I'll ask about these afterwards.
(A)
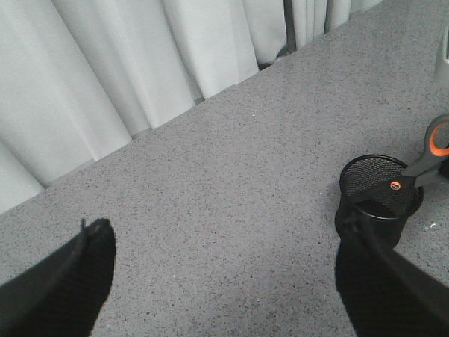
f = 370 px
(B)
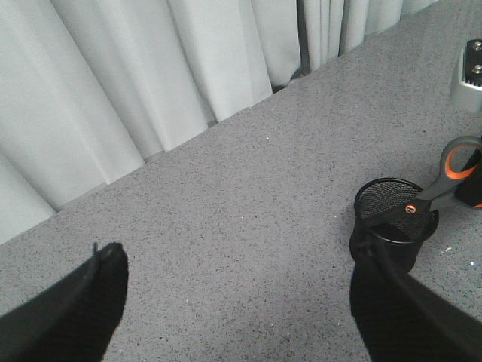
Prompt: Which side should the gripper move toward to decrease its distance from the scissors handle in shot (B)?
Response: Right

